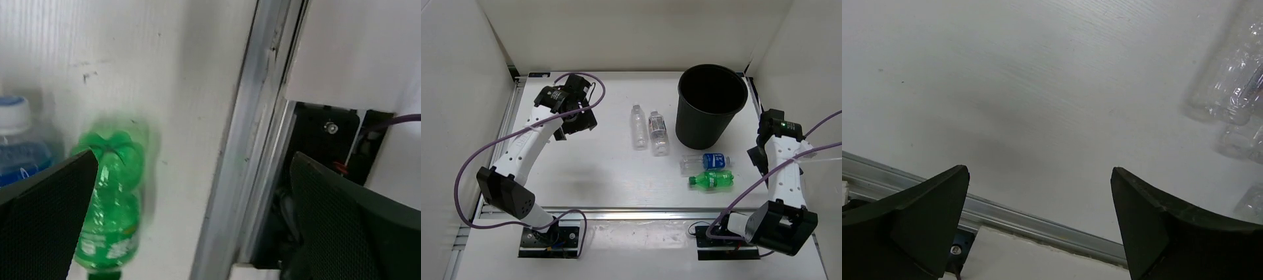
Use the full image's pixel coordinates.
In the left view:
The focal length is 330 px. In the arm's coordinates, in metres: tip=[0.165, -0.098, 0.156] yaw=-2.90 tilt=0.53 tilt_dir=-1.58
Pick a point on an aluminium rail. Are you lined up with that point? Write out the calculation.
Aluminium rail: pixel (252, 126)
Where the gripper would land: (173, 78)
Gap right in the image ≈ 0.074 m
Gap up in the image ≈ -0.048 m
Image right, in the arm's axes = (cos(yaw), sin(yaw)) = (cos(-2.90), sin(-2.90)) = (-0.971, -0.239)
Image up, in the arm's axes = (-sin(yaw), cos(yaw)) = (0.239, -0.971)
Move = gap right · image right + gap up · image up = 0.074 · (-0.971, -0.239) + (-0.048) · (0.239, -0.971) = (-0.083, 0.029) m
New position = tip + move = (0.165, -0.098) + (-0.083, 0.029) = (0.082, -0.069) m
Distance to move = √((-0.083)² + 0.029²) = 0.088 m
Lined up (within 0.02 m)? 0.088 ≥ 0.02, so no
